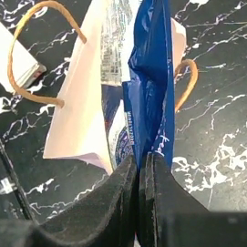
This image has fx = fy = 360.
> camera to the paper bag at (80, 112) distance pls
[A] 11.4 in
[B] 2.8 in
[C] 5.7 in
A
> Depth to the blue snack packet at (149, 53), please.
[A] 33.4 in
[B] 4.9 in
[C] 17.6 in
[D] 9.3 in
B
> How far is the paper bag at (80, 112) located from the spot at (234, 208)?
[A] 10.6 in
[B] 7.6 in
A
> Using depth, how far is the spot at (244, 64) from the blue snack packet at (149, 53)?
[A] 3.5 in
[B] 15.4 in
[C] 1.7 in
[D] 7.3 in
B
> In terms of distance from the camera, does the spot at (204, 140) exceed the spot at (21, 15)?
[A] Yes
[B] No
B
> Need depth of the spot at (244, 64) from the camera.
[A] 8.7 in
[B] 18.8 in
B
